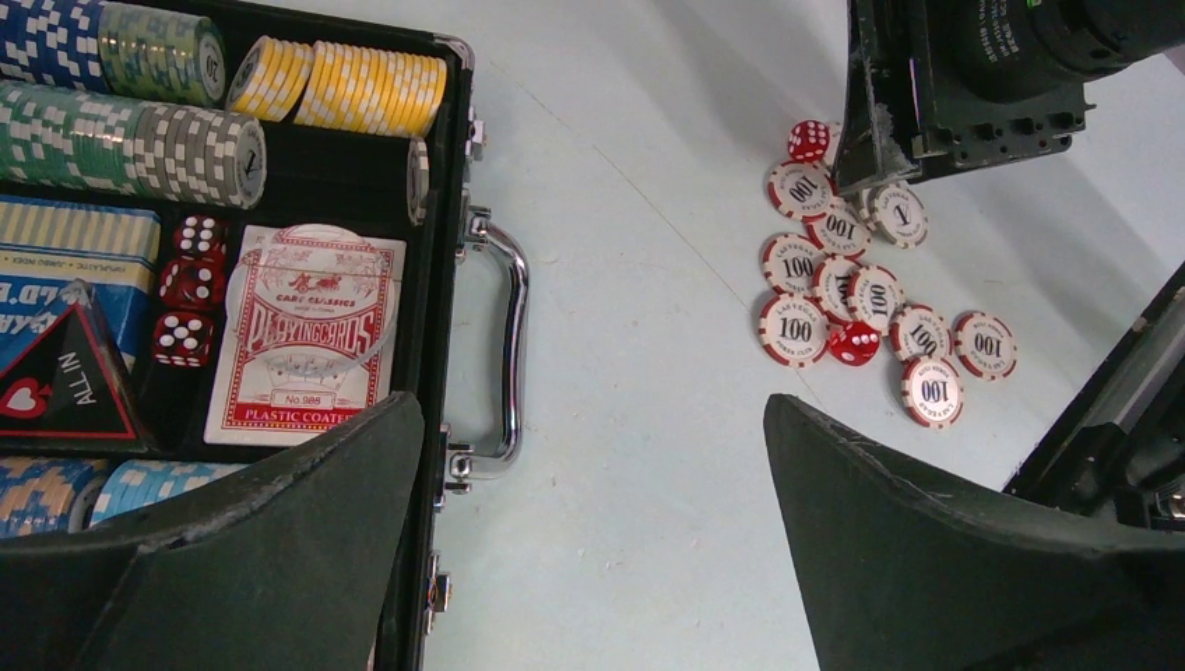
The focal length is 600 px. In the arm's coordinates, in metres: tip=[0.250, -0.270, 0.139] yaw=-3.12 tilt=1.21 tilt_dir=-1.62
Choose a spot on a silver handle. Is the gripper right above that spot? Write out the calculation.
Silver handle: at (475, 464)
Where the gripper would land: (530, 465)
Error right in the image ~ -0.024 m
Error up in the image ~ -0.001 m
Image right, in the arm's axes = (cos(yaw), sin(yaw)) = (cos(-3.12), sin(-3.12)) = (-1.000, -0.022)
Image up, in the arm's axes = (-sin(yaw), cos(yaw)) = (0.022, -1.000)
Move = error right * image right + error up * image up = -0.024 * (-1.000, -0.022) + (-0.001) * (0.022, -1.000) = (0.024, 0.002) m
Target = tip + move = (0.250, -0.270) + (0.024, 0.002) = (0.274, -0.268) m
Length of the move = sqrt(0.024**2 + 0.002**2) = 0.024 m
Lined up (within 0.02 m)? 0.024 >= 0.02, so no
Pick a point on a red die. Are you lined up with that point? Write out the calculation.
Red die: at (183, 334)
Where the gripper would land: (530, 465)
Error right in the image ~ -0.138 m
Error up in the image ~ 0.042 m
Image right, in the arm's axes = (cos(yaw), sin(yaw)) = (cos(-3.12), sin(-3.12)) = (-1.000, -0.022)
Image up, in the arm's axes = (-sin(yaw), cos(yaw)) = (0.022, -1.000)
Move = error right * image right + error up * image up = -0.138 * (-1.000, -0.022) + 0.042 * (0.022, -1.000) = (0.139, -0.039) m
Target = tip + move = (0.250, -0.270) + (0.139, -0.039) = (0.389, -0.309) m
Length of the move = sqrt(0.139**2 + (-0.039)**2) = 0.144 m
Lined up (within 0.02 m)? 0.144 >= 0.02, so no
